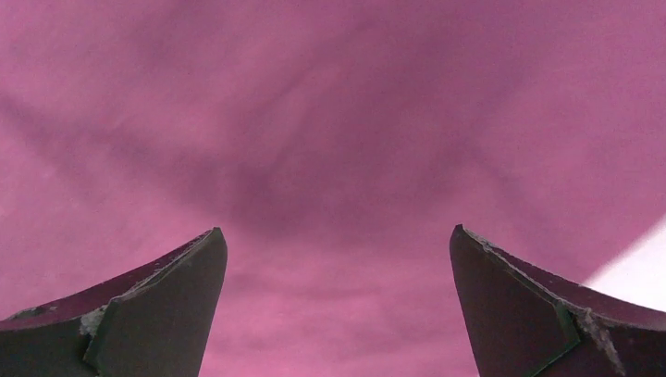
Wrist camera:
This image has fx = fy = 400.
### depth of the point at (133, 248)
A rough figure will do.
7 in, roughly.

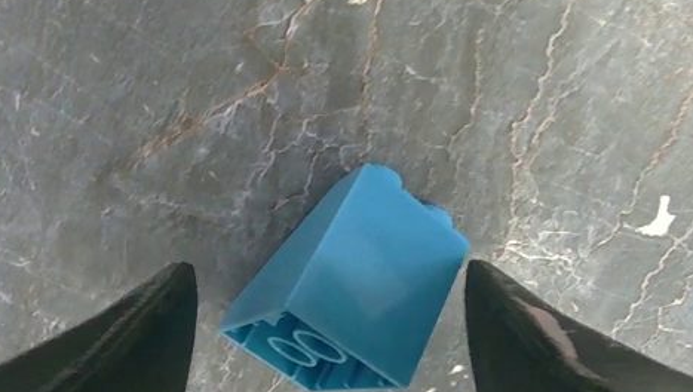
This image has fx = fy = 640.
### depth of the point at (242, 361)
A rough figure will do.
7 in, roughly.

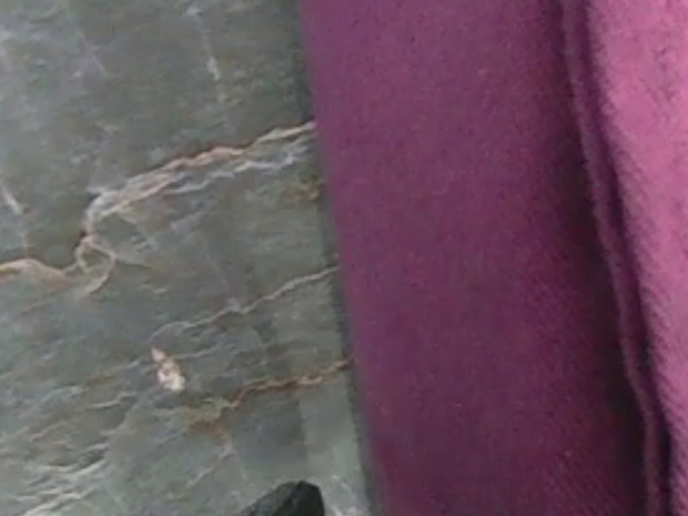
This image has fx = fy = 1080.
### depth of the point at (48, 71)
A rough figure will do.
5 in, roughly.

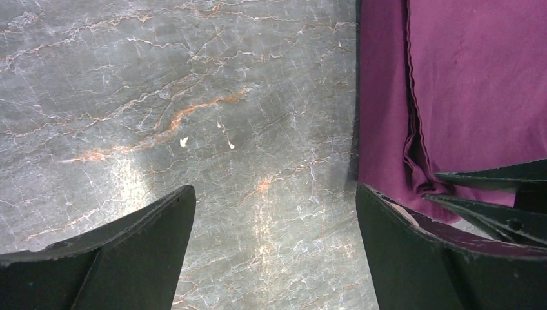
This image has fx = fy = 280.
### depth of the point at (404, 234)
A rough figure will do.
4 in, roughly.

